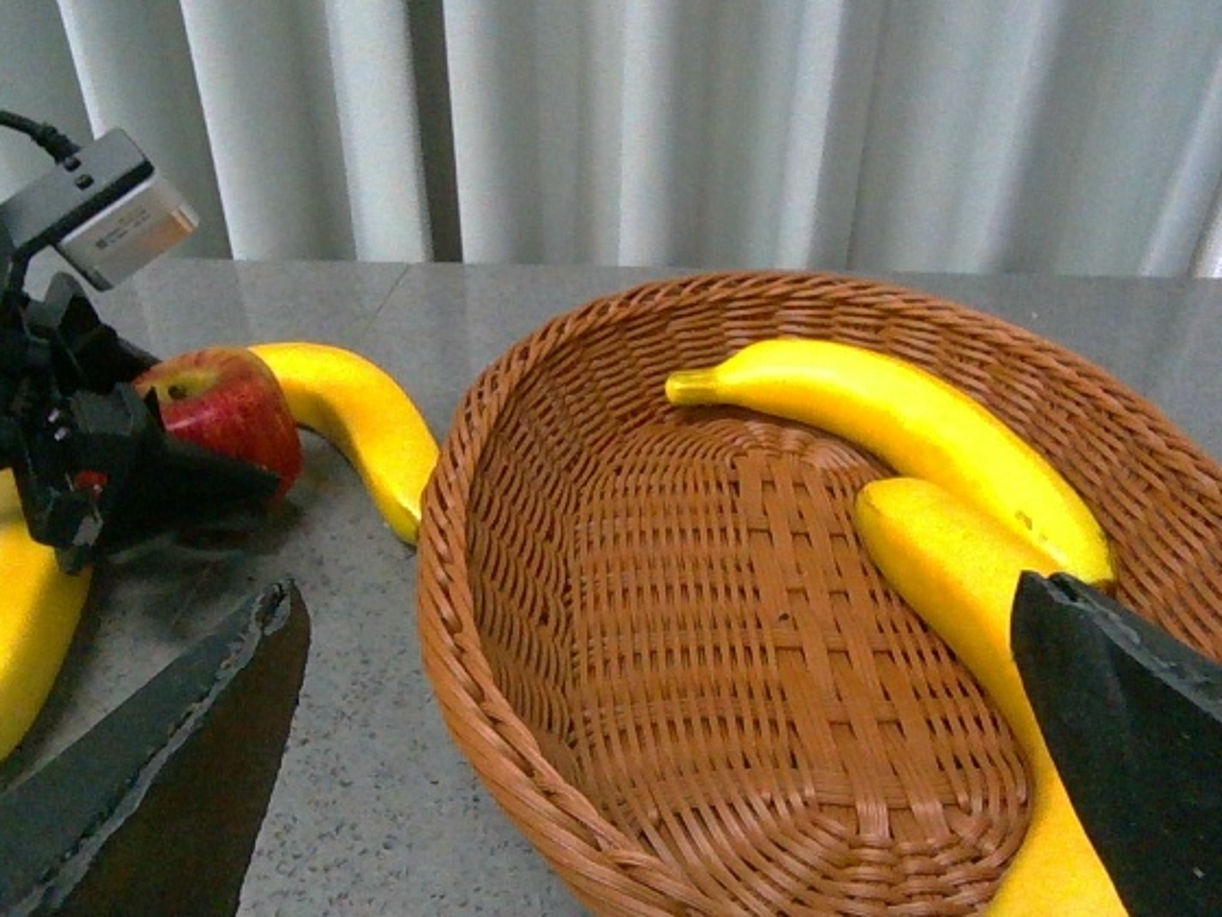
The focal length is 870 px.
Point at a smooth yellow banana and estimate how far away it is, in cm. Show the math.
Location: (339, 394)
Opposite edges: (334, 444), (398, 387)
Size in the image = √((398 - 334)² + (444 - 387)²) = 86 px
Physical size ≈ 3.7 cm
Distance from the camera = focal length · physical size / size in the image = 870 · 3.7 / 86 = 37.4 cm
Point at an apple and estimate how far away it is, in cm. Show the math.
Location: (223, 402)
Opposite edges: (162, 362), (302, 451)
Size in the image = √((302 - 162)² + (451 - 362)²) = 166 px
Physical size ≈ 6.6 cm
Distance from the camera = focal length · physical size / size in the image = 870 · 6.6 / 166 = 34.6 cm
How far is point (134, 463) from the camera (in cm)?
28.2
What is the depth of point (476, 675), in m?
0.20
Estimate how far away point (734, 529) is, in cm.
33.7
